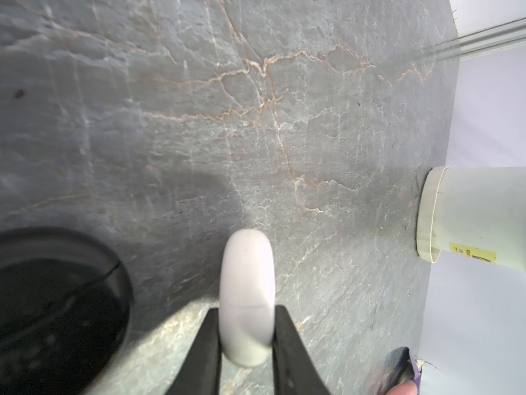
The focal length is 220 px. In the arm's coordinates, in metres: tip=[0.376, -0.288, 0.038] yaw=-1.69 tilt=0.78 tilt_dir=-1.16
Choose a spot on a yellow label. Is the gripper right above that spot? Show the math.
Yellow label: pixel (472, 254)
Where the gripper would land: (211, 300)
Error right in the picture ≈ 0.436 m
Error up in the picture ≈ -0.064 m (as if seen from straight overhead; perspective puts the point's pixel above the landing spot)
Picture right, in the arm's axes = (cos(yaw), sin(yaw)) = (cos(-1.69), sin(-1.69)) = (-0.119, -0.993)
Picture up, in the arm's axes = (-sin(yaw), cos(yaw)) = (0.993, -0.119)
Move = error right × picture right + error up × picture up = 0.436 × (-0.119, -0.993) + (-0.064) × (0.993, -0.119) = (-0.115, -0.425) m
Goal = tip + move = (0.376, -0.288) + (-0.115, -0.425) = (0.261, -0.713) m
Length of the move = √((-0.115)² + (-0.425)²) = 0.440 m
Lined up (within 0.02 m)? 0.440 ≥ 0.02, so no
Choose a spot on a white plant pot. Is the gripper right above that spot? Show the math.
White plant pot: pixel (485, 219)
Where the gripper would land: (211, 300)
Error right in the picture ≈ 0.405 m
Error up in the picture ≈ -0.006 m (as if seen from straight overhead; perspective puts the point's pixel above the landing spot)
Picture right, in the arm's axes = (cos(yaw), sin(yaw)) = (cos(-1.69), sin(-1.69)) = (-0.119, -0.993)
Picture up, in the arm's axes = (-sin(yaw), cos(yaw)) = (0.993, -0.119)
Move = error right × picture right + error up × picture up = 0.405 × (-0.119, -0.993) + (-0.006) × (0.993, -0.119) = (-0.054, -0.401) m
Goal = tip + move = (0.376, -0.288) + (-0.054, -0.401) = (0.322, -0.689) m
Length of the move = √((-0.054)² + (-0.401)²) = 0.405 m
Lined up (within 0.02 m)? 0.405 ≥ 0.02, so no
